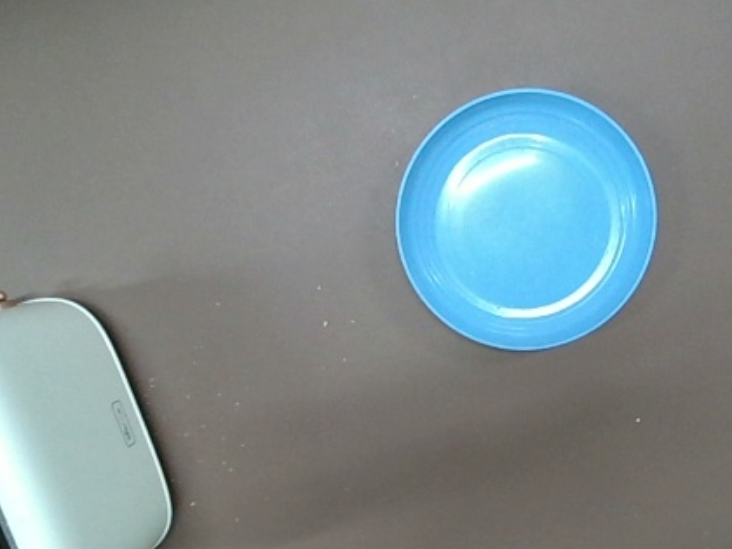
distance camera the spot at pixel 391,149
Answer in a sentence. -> Along the camera's viewing axis, the spot at pixel 391,149 is 54.7 centimeters out.
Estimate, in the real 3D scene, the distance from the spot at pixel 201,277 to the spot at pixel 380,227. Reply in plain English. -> Straight-line distance, the spot at pixel 201,277 to the spot at pixel 380,227: 15.5 centimeters.
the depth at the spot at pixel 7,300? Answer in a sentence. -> The spot at pixel 7,300 appears at a camera distance of 57.5 centimeters.
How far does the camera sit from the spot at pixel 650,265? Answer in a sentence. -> The photo places the spot at pixel 650,265 at a depth of 52.5 centimeters.
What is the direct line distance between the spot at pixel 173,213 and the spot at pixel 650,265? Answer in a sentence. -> The spot at pixel 650,265 lies at a distance from the spot at pixel 173,213 of about 39.1 centimeters.
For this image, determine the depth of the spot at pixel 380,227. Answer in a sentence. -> In camera coordinates, the spot at pixel 380,227 has a depth of 55.2 centimeters.
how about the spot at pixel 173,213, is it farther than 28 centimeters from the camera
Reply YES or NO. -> YES
